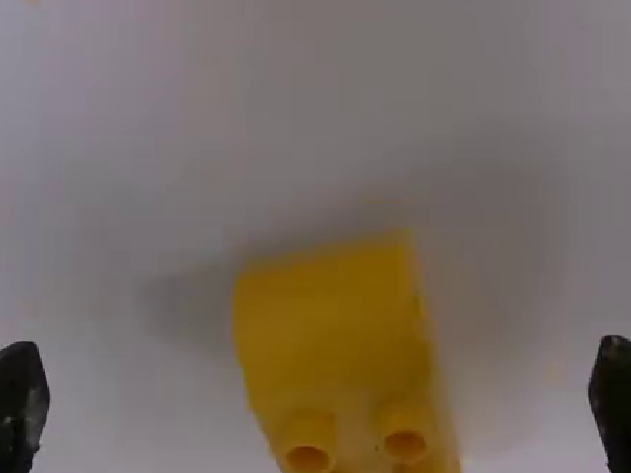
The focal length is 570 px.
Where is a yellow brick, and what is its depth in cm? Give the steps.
Pixel: (337, 338)
Endpoints: (247, 406), (437, 365)
Apparent size = √((437 - 247)² + (406 - 365)²) = 194 px
Real size ≈ 3.1 cm
Distance from the camera = focal length · real size / apparent size = 570 · 3.1 / 194 = 9.1 cm
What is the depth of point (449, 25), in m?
0.082
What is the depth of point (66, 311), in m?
0.111
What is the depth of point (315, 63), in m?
0.086
